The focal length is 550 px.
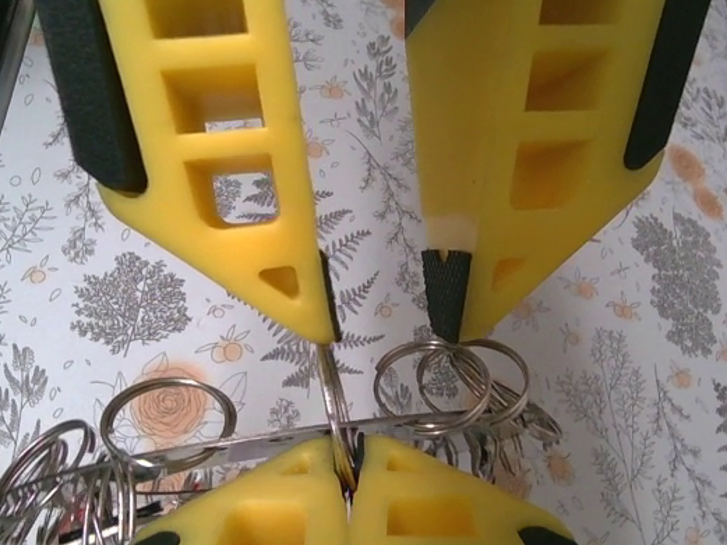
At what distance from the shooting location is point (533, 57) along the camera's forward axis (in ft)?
0.226

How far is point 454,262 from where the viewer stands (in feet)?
0.289

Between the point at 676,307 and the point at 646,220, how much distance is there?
3.00 inches

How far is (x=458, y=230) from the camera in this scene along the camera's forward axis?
3.39 inches

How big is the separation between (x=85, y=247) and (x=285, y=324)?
26.9 cm

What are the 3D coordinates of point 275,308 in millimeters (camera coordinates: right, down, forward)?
(-13, 5, 78)

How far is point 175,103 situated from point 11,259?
0.281 meters

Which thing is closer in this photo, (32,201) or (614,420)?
(32,201)

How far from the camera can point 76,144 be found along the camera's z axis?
64 mm

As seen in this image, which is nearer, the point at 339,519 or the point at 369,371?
the point at 339,519

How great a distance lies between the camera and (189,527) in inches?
2.54

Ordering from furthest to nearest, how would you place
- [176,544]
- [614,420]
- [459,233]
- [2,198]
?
[614,420] → [2,198] → [459,233] → [176,544]

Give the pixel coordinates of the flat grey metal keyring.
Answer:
(267, 445)

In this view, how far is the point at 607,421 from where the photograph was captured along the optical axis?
0.373m

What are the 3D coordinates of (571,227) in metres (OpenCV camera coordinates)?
(0.030, -0.007, 0.080)

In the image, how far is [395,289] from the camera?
0.360 metres

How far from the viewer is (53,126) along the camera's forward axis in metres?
0.327

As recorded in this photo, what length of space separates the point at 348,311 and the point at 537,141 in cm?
27.4
